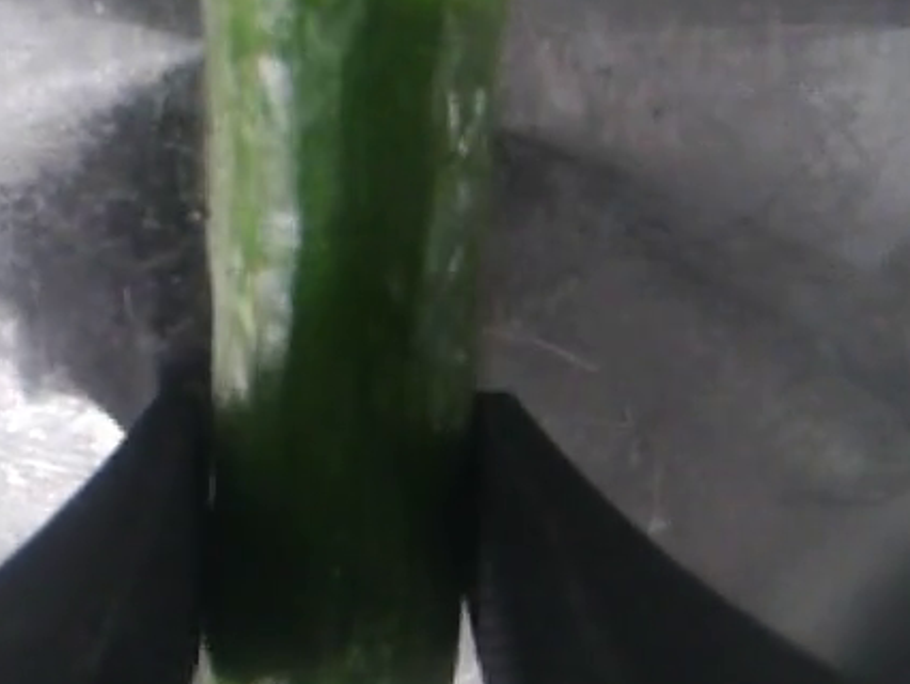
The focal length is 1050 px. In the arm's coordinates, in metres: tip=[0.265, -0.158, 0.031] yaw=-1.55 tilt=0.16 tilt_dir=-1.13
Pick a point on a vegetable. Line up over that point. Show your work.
Vegetable: pixel (353, 33)
Spot straight below the gripper: (337, 470)
Gap right in the image ≈ -0.002 m
Gap up in the image ≈ 0.053 m
Image right, in the arm's axes = (cos(yaw), sin(yaw)) = (cos(-1.55), sin(-1.55)) = (0.021, -1.000)
Image up, in the arm's axes = (-sin(yaw), cos(yaw)) = (1.000, 0.021)
Move = gap right × image right + gap up × image up = -0.002 × (0.021, -1.000) + 0.053 × (1.000, 0.021) = (0.053, 0.003) m
New position = tip + move = (0.265, -0.158) + (0.053, 0.003) = (0.318, -0.155) m
Length of the move = √(0.053² + 0.003²) = 0.053 m
Lined up to begin with (within 0.02 m)? 0.053 ≥ 0.02, so no
